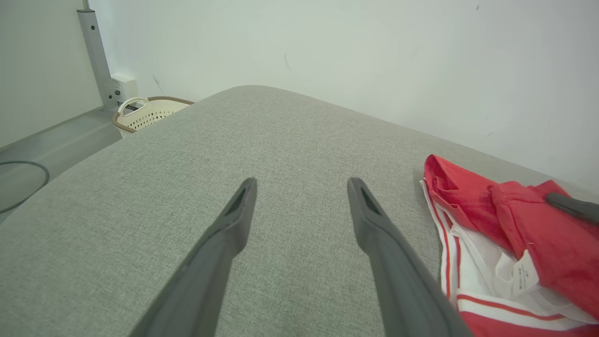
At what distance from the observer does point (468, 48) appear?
1.608ft

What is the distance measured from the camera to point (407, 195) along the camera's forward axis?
0.250m

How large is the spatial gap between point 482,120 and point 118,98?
108.7cm

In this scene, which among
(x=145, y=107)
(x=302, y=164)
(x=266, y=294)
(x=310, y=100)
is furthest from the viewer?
(x=145, y=107)

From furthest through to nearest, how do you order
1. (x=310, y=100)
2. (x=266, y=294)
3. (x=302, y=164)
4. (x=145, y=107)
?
(x=145, y=107), (x=310, y=100), (x=302, y=164), (x=266, y=294)

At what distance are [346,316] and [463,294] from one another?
88mm

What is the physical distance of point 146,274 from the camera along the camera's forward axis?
0.523 feet

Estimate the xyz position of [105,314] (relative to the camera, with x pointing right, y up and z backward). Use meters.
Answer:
(-0.124, -0.098, -0.140)

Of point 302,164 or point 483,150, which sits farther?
point 483,150

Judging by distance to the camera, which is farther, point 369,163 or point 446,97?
point 446,97

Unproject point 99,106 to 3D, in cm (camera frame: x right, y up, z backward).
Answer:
(-60.8, 17.2, -68.3)

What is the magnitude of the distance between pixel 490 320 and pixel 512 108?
58.2 centimetres

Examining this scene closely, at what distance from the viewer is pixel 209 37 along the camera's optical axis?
62.8 centimetres

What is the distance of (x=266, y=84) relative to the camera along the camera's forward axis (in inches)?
25.69

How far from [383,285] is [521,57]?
669 mm

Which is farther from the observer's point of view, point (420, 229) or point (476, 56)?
point (476, 56)

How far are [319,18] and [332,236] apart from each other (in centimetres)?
53.2

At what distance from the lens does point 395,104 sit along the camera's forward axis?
586 millimetres

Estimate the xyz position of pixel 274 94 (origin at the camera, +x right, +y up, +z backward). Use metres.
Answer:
(-0.043, 0.129, -0.442)

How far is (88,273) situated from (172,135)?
6.68 inches

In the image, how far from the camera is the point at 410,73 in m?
0.544

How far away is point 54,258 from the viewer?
0.160 meters

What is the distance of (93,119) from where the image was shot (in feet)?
2.358
